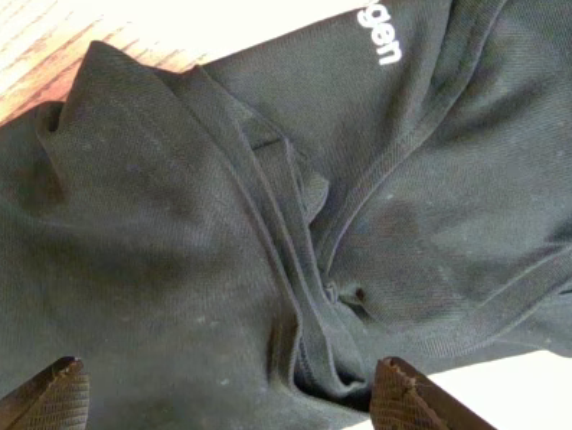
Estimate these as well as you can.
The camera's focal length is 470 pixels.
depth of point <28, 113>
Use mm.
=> 184 mm.
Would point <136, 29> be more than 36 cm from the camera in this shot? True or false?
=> False.
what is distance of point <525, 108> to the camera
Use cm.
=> 20.0 cm.
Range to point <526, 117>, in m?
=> 0.200 m.
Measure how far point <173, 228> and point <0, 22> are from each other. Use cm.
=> 10.6 cm.
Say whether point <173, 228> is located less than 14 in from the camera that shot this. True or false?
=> True.
